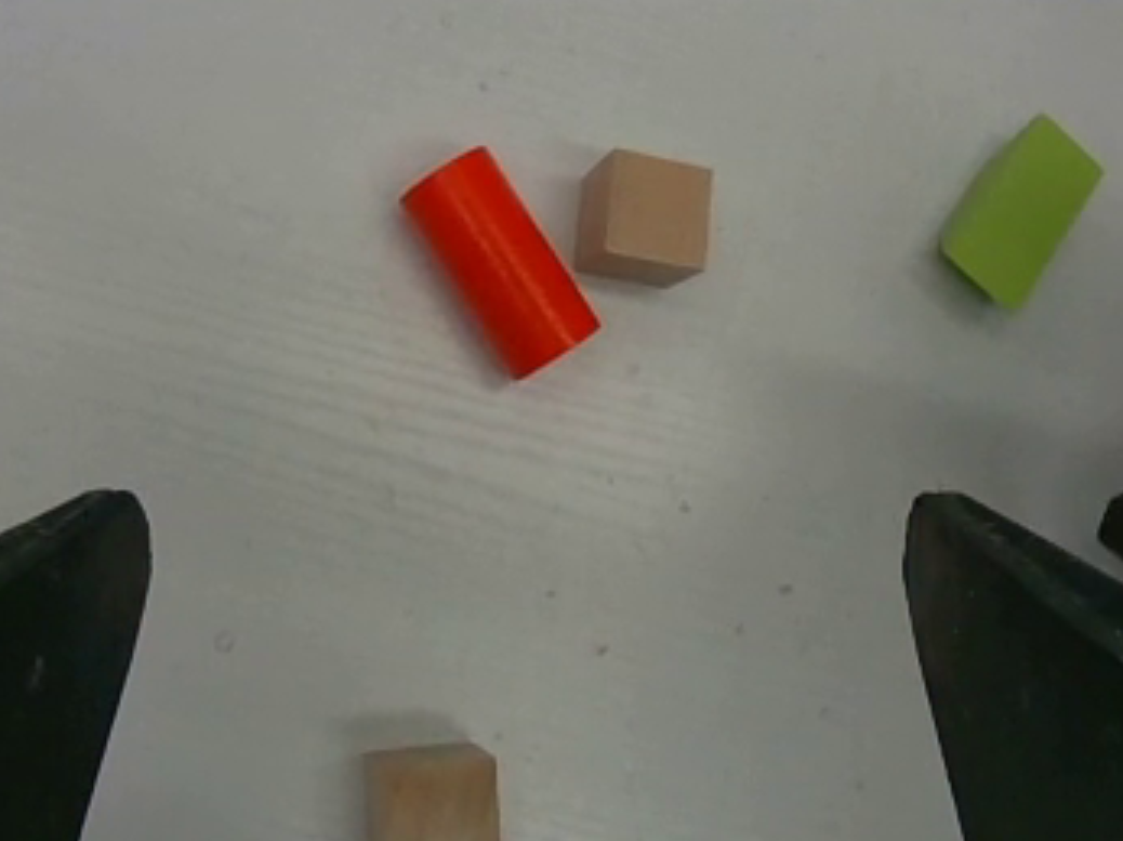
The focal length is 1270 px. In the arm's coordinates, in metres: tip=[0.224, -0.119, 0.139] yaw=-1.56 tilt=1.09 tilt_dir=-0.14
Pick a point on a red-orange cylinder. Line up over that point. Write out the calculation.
Red-orange cylinder: at (498, 261)
Spot straight below the gripper: (351, 623)
Offset right in the image: about 0.025 m
Offset up in the image: about 0.079 m
Image right, in the arm's axes = (cos(yaw), sin(yaw)) = (cos(-1.56), sin(-1.56)) = (0.011, -1.000)
Image up, in the arm's axes = (-sin(yaw), cos(yaw)) = (1.000, 0.011)
Move = offset right * image right + offset up * image up = 0.025 * (0.011, -1.000) + 0.079 * (1.000, 0.011) = (0.079, -0.024) m
Goal = tip + move = (0.224, -0.119) + (0.079, -0.024) = (0.303, -0.143) m
Distance to move = sqrt(0.079^2 + (-0.024)^2) = 0.083 m
Lined up before moving (within 0.02 m)? 0.083 >= 0.02, so no
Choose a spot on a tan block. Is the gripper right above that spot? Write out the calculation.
Tan block: at (644, 215)
Spot straight below the gripper: (351, 623)
Offset right in the image: about 0.058 m
Offset up in the image: about 0.091 m
Image right, in the arm's axes = (cos(yaw), sin(yaw)) = (cos(-1.56), sin(-1.56)) = (0.011, -1.000)
Image up, in the arm's axes = (-sin(yaw), cos(yaw)) = (1.000, 0.011)
Move = offset right * image right + offset up * image up = 0.058 * (0.011, -1.000) + 0.091 * (1.000, 0.011) = (0.092, -0.057) m
Goal = tip + move = (0.224, -0.119) + (0.092, -0.057) = (0.316, -0.176) m
Distance to move = sqrt(0.092^2 + (-0.057)^2) = 0.108 m
Lined up (within 0.02 m)? 0.108 >= 0.02, so no
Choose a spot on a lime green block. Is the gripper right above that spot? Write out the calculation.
Lime green block: at (1020, 209)
Spot straight below the gripper: (351, 623)
Offset right in the image: about 0.167 m
Offset up in the image: about 0.109 m
Image right, in the arm's axes = (cos(yaw), sin(yaw)) = (cos(-1.56), sin(-1.56)) = (0.011, -1.000)
Image up, in the arm's axes = (-sin(yaw), cos(yaw)) = (1.000, 0.011)
Move = offset right * image right + offset up * image up = 0.167 * (0.011, -1.000) + 0.109 * (1.000, 0.011) = (0.111, -0.166) m
Goal = tip + move = (0.224, -0.119) + (0.111, -0.166) = (0.335, -0.285) m
Distance to move = sqrt(0.111^2 + (-0.166)^2) = 0.200 m
Lined up (within 0.02 m)? 0.200 >= 0.02, so no
